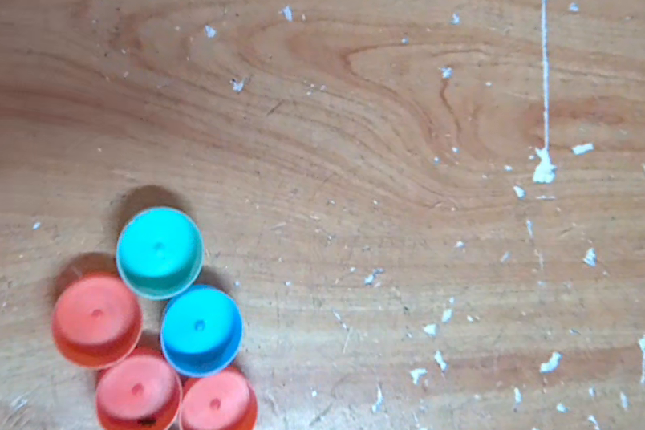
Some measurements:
Determine the physical width of the blue cap at pixel x=200, y=330. [m] Tell me briefly.
About 0.026 m.
For my lab report, what is the width of the teal cap at pixel x=162, y=239, in m? Tell me briefly.
Somewhere near 0.027 m.
